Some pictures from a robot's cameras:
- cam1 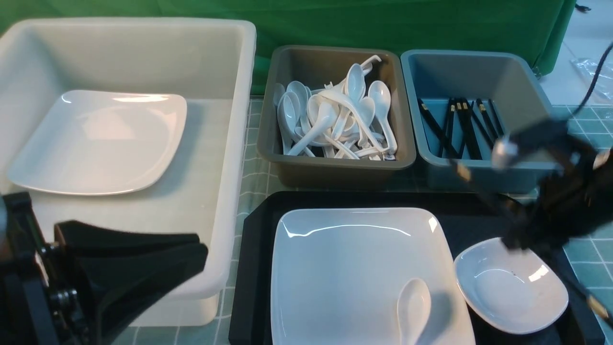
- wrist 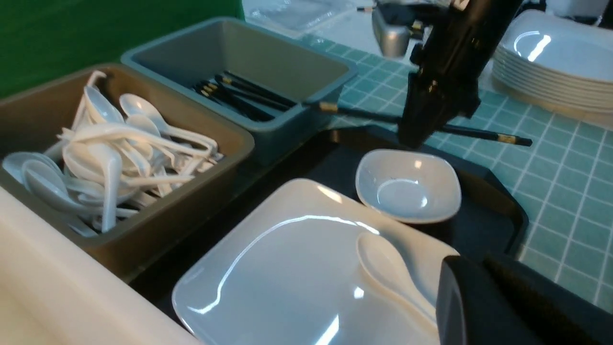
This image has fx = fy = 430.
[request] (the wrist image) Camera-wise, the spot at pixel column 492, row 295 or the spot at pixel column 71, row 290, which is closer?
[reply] the spot at pixel column 492, row 295
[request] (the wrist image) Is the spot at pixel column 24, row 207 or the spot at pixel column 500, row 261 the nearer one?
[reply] the spot at pixel column 500, row 261
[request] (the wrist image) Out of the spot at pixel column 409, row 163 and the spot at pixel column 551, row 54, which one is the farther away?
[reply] the spot at pixel column 551, row 54
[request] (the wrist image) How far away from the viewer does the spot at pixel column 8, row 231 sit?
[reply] approx. 0.325m
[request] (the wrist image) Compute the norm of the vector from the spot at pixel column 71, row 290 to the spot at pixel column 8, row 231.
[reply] approx. 0.078m
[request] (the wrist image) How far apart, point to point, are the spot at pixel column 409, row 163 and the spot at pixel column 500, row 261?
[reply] approx. 0.484m
